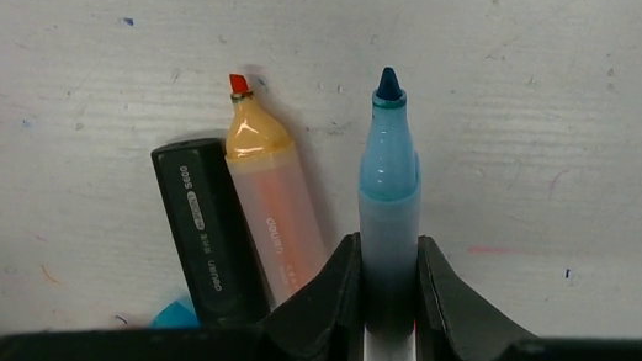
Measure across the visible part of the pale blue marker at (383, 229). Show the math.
Physical span ≈ 1.3 cm
Opposite edges: (360, 229), (418, 229)
Apparent span = 418 − 360 = 58 px
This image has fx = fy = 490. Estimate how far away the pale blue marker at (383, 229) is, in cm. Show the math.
Distance from the camera = focal length × physical span / apparent span = 490 × 1.3 / 58 = 11.0 cm
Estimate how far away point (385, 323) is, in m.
0.121
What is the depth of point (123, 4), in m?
0.153
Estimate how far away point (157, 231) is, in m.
0.180
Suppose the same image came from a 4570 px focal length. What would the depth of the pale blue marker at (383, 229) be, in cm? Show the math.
Distance from the camera = focal length × physical span / apparent span = 4570 × 1.3 / 58 = 102.4 cm
